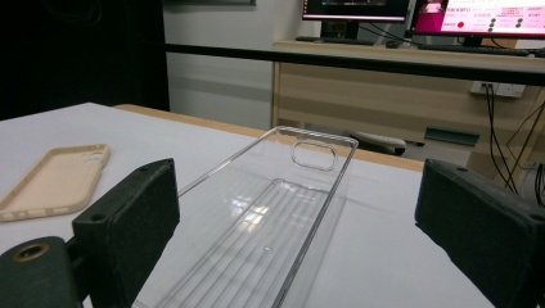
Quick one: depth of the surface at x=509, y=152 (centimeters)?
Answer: The surface at x=509, y=152 sits about 120.1 cm away.
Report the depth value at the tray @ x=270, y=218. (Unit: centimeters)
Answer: Maybe 29.1 cm.
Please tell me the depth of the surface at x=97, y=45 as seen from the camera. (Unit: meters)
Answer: Depth: 1.375 m.
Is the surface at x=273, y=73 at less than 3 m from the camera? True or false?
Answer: true
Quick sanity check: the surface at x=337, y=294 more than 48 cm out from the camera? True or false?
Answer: false
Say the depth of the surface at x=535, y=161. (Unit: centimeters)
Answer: That's 116.9 cm.
